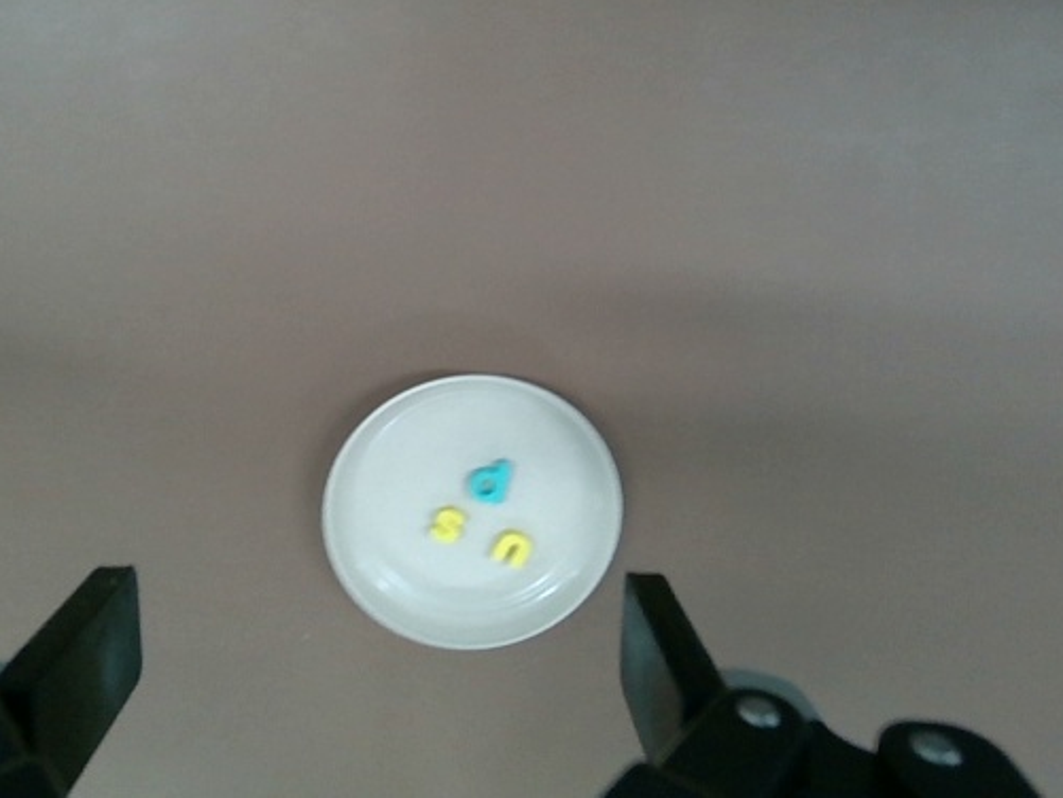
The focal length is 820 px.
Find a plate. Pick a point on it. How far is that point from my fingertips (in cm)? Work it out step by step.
Where the fingertips would meet: pixel (388, 591), depth: about 16.4 cm
Plate: pixel (472, 495), depth: about 56.4 cm
Forward = object depth - fingertip depth = 56.4 - 16.4 = 40.0 cm
Right of the fingertips: about 3.1 cm
Down from the fingertips: about 8.0 cm
Distance = sqrt(forward^2 + right^2 + down^2) = sqrt(40.0^2 + 3.1^2 + 8.0^2) = 40.9 cm
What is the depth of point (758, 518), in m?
0.58
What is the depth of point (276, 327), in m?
0.55
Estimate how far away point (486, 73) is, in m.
0.52
